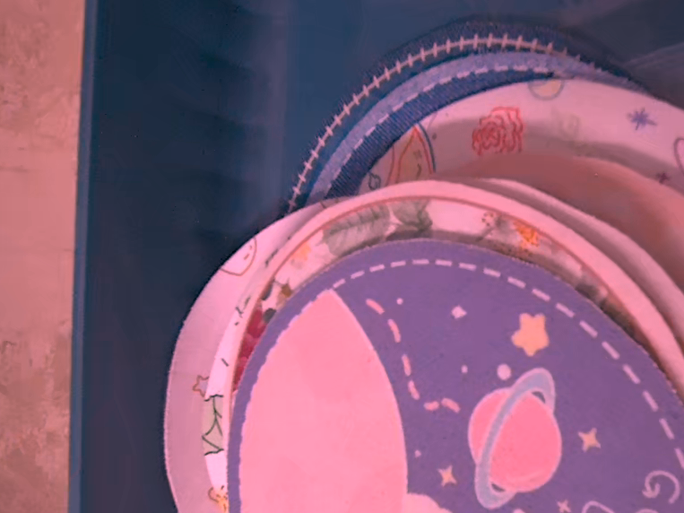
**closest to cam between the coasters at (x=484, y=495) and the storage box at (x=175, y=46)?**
the coasters

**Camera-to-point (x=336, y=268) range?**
206 millimeters

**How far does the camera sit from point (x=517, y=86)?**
203 millimeters

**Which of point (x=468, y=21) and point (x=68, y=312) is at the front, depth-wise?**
point (x=468, y=21)

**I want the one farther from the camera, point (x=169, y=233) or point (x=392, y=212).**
point (x=169, y=233)

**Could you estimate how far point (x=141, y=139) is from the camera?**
246 millimeters

